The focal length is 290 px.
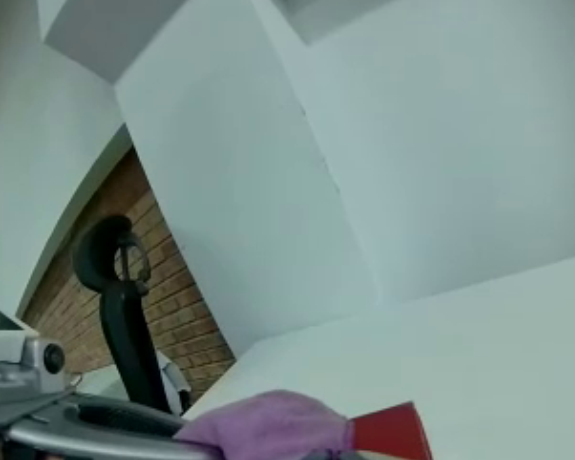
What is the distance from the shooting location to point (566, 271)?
286 millimetres

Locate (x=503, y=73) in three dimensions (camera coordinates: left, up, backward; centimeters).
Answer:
(-38.7, 32.4, -44.9)

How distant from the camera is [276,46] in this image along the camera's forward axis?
477 mm

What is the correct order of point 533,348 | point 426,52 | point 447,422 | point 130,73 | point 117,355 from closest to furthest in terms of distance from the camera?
point 447,422, point 533,348, point 117,355, point 426,52, point 130,73

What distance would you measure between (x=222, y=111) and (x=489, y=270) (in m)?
0.613

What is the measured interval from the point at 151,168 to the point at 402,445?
2.313 feet

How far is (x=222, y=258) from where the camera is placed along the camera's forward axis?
608 mm

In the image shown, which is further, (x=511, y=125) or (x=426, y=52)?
(x=426, y=52)

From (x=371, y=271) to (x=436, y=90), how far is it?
15.09 inches

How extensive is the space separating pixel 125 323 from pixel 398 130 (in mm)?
620

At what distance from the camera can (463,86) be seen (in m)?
0.490

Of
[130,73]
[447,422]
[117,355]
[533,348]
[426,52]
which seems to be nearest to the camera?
[447,422]

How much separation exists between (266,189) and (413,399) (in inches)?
16.22

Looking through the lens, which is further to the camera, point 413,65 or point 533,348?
point 413,65

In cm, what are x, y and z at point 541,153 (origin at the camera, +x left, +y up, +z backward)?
(-46.9, 17.6, -43.5)

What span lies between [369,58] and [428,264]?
17.79 inches

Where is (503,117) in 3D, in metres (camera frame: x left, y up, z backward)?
(-0.394, 0.239, -0.463)

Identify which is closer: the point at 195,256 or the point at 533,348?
the point at 533,348

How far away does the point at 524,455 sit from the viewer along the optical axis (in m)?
0.107

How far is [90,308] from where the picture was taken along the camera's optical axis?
53.40 inches

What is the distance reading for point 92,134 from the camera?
0.844 meters

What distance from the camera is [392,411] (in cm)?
14.8

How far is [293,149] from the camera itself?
490mm
